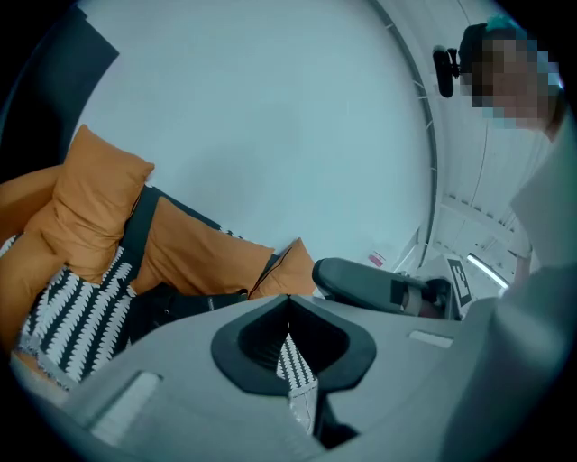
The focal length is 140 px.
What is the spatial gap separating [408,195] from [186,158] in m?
2.07

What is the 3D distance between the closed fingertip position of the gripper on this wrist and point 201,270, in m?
0.48

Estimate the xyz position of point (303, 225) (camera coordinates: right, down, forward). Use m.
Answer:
(0.094, -0.030, 0.841)

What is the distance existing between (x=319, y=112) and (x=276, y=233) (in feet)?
2.30

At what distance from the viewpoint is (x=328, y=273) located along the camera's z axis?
4.17 inches

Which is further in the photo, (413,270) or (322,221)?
(413,270)

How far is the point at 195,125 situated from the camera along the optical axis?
401 mm

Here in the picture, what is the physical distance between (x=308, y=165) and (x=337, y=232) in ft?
1.83

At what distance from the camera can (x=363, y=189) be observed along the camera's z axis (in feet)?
3.05

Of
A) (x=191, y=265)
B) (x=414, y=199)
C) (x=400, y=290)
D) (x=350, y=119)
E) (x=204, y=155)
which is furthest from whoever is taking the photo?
(x=414, y=199)

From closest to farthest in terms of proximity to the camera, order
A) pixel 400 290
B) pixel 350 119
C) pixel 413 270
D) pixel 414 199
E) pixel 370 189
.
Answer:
1. pixel 400 290
2. pixel 350 119
3. pixel 370 189
4. pixel 414 199
5. pixel 413 270

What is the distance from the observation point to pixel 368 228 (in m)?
1.18

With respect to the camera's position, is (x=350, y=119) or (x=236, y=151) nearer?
(x=236, y=151)

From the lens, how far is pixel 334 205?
87.2cm

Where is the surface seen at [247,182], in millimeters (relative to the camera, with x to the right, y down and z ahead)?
(-188, -219, 597)

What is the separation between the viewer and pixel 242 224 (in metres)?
0.67

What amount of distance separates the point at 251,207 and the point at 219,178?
207 millimetres

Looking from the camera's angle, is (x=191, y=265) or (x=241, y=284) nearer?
(x=191, y=265)

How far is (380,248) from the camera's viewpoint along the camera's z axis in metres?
1.25

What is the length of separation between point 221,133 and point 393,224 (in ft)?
6.00

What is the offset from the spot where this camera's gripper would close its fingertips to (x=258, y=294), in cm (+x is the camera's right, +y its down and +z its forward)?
(-16.9, 29.5, 57.4)

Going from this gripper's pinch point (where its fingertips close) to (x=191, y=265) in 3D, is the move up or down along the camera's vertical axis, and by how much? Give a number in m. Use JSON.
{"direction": "down", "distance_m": 0.075}

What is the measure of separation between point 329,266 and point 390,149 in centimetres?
131.4

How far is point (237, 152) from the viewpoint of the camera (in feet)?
1.71

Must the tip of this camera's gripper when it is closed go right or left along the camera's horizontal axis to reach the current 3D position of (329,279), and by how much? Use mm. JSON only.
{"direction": "right", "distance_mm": 25}

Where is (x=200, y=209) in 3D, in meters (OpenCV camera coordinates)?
(-0.401, -0.093, 0.559)

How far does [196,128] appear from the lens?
40.7cm
